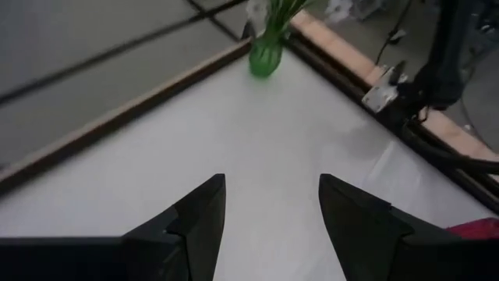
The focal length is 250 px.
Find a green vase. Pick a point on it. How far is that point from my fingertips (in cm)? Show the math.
Where the fingertips would meet: at (274, 187), depth ~ 11.0 cm
Green vase: at (266, 54), depth ~ 55.0 cm
Ahead = object depth - fingertip depth = 55.0 - 11.0 = 44.0 cm
Right of the fingertips ~ 2.3 cm
Down from the fingertips ~ -21.2 cm
Total distance = sqrt(ahead**2 + right**2 + down**2) = sqrt(44.0**2 + 2.3**2 + (-21.2)**2) = 48.9 cm
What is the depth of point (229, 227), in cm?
42.2
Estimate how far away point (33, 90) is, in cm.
137.4
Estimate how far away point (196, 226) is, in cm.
6.6
